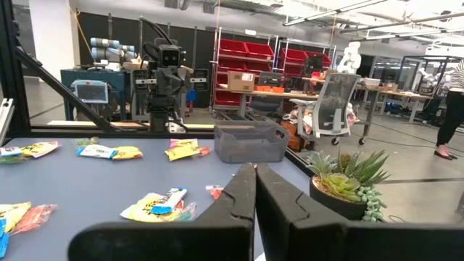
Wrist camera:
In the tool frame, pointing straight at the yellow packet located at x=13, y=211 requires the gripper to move down.
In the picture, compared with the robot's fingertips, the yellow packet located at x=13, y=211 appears lower.
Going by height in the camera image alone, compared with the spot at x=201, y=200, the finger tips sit higher.
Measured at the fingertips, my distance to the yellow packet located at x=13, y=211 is 41.6 centimeters.
